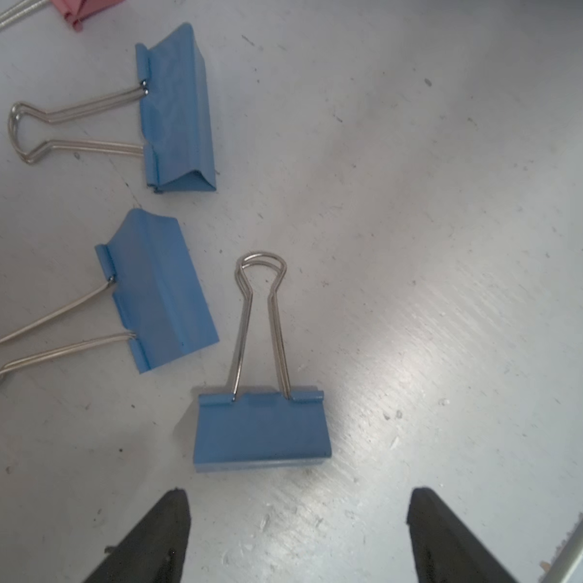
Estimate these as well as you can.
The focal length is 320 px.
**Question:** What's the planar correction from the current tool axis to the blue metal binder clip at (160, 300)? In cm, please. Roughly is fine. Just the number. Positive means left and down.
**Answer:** [4, -4]

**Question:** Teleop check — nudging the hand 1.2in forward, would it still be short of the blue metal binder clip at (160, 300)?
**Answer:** yes

